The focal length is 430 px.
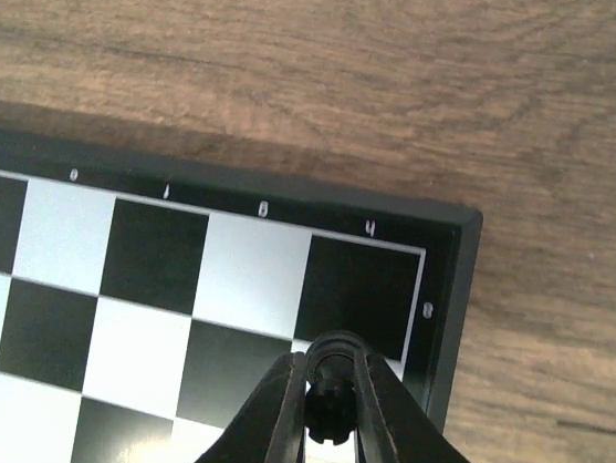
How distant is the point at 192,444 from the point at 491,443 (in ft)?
0.302

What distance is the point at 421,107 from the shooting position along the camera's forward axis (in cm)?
13.6

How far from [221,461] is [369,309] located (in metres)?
0.074

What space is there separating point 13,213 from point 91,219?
0.092ft

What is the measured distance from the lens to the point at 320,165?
5.59 inches

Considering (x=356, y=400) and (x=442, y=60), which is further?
(x=442, y=60)

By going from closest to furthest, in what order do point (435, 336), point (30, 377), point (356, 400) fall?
point (356, 400) < point (435, 336) < point (30, 377)

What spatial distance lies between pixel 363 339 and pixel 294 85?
8.4cm

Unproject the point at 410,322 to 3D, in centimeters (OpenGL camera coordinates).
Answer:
(2.9, -2.6, -12.1)

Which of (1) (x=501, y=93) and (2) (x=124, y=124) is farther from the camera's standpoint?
(2) (x=124, y=124)

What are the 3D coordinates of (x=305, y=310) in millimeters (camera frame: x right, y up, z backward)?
(-1, -23, -126)

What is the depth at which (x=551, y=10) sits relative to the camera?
0.425 feet

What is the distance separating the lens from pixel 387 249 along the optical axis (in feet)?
0.400

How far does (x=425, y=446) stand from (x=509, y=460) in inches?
3.89

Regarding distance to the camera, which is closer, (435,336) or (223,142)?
(435,336)

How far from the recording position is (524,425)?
13.1 centimetres

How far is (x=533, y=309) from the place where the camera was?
13.1cm

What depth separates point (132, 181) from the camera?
0.442 feet

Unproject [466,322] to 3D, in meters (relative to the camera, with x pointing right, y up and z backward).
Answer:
(0.050, -0.029, -0.134)

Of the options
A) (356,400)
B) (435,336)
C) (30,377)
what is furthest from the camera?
(30,377)

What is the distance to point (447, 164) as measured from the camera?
0.135 metres

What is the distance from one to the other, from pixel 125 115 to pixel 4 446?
0.380 feet

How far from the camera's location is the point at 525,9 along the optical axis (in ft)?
0.429
